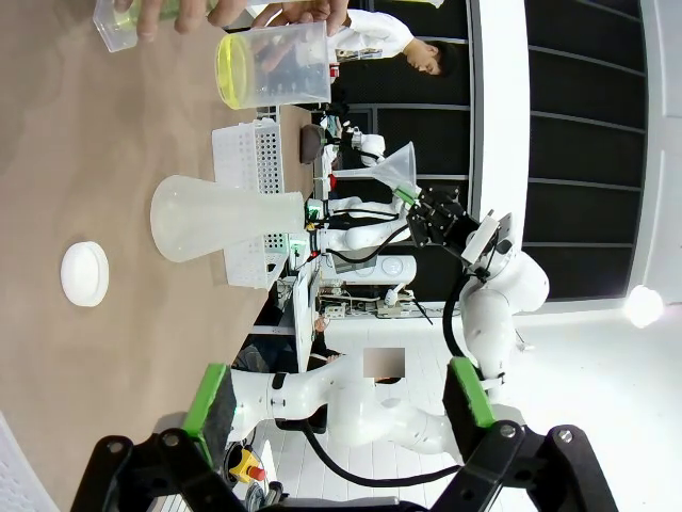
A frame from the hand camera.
Which has more distance from the camera: the surface at (639, 155) or the surface at (536, 35)?
The surface at (639, 155).

Which has more distance from the camera: the surface at (655, 131) or the surface at (241, 228)?
The surface at (655, 131).

Which has more distance from the camera: the surface at (661, 377) or the surface at (231, 165)?
The surface at (661, 377).

Guess how far the surface at (536, 139) is from the lens. Measure in metres.
Approximately 4.07 metres.

What's the distance between the surface at (241, 228) and the surface at (536, 139) in metres?
Approximately 4.65 metres.

